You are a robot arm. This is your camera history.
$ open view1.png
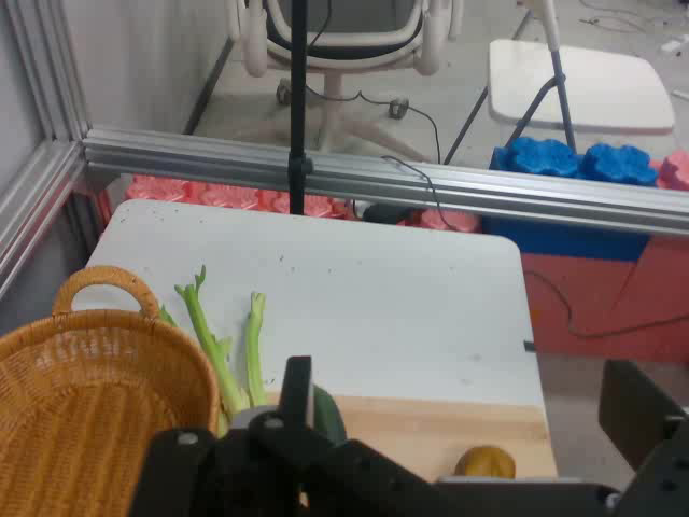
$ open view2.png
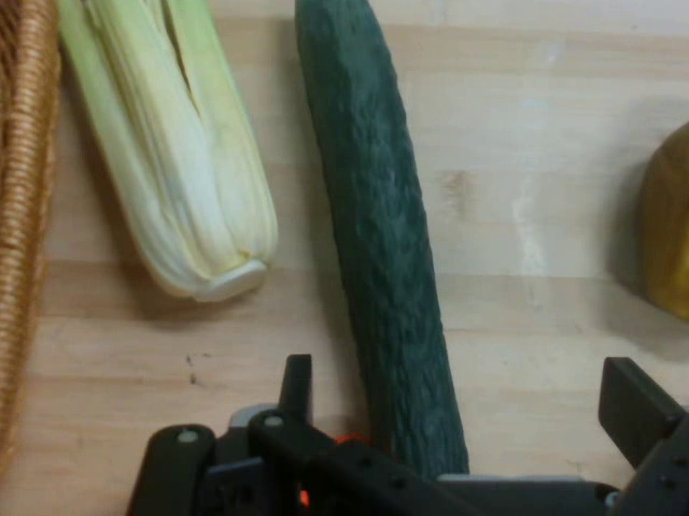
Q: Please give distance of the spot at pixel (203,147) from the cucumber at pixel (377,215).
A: around 7.3 cm
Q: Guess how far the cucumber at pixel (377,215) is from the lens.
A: around 24.7 cm
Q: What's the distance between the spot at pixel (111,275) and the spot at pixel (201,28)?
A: around 11.3 cm
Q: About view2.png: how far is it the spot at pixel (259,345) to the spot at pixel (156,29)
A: around 13.8 cm
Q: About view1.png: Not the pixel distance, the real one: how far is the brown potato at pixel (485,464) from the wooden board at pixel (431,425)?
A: around 10.0 cm
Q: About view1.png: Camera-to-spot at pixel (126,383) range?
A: around 70.4 cm
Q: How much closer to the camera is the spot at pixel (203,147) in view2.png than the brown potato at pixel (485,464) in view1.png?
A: 35.1 cm
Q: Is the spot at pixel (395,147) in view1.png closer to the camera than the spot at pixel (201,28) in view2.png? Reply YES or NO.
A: NO
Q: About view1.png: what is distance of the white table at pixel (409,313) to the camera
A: around 80.5 cm
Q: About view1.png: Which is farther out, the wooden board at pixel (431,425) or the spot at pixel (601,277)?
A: the spot at pixel (601,277)
